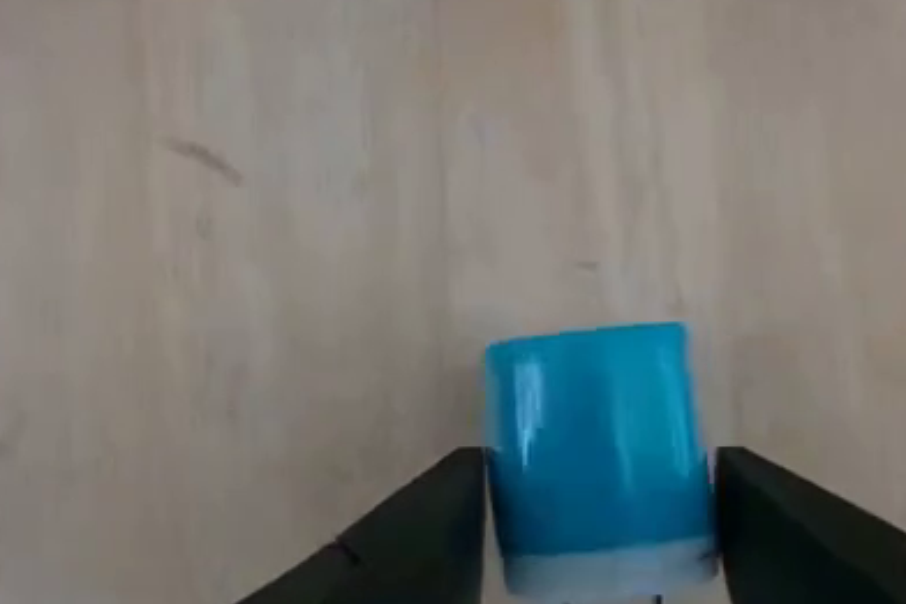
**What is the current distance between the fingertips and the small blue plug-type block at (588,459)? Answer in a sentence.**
Measured at the fingertips, my distance to the small blue plug-type block at (588,459) is 0.016m.

